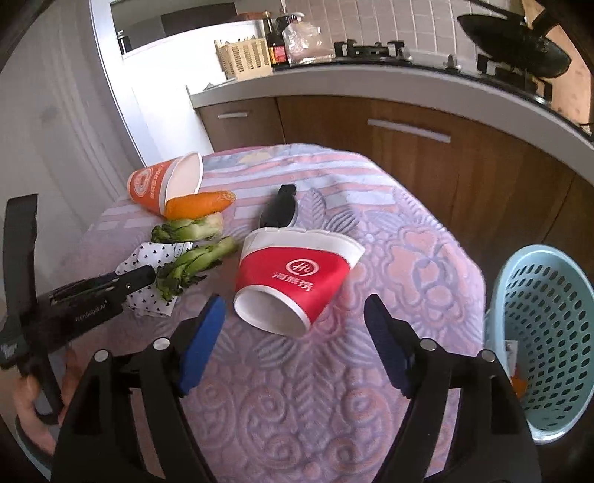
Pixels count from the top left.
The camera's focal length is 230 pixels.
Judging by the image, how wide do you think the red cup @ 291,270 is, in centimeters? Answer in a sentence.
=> The red cup @ 291,270 is roughly 6.4 centimeters across.
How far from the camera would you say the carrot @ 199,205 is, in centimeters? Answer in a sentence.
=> Measured from the camera, the carrot @ 199,205 is 22.6 centimeters away.
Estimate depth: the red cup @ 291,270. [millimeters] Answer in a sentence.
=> The camera sees the red cup @ 291,270 at a depth of 139 millimeters.
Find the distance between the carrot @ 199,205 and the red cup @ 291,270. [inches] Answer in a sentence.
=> Taking depth into account, the carrot @ 199,205 and the red cup @ 291,270 are 5.7 inches apart.
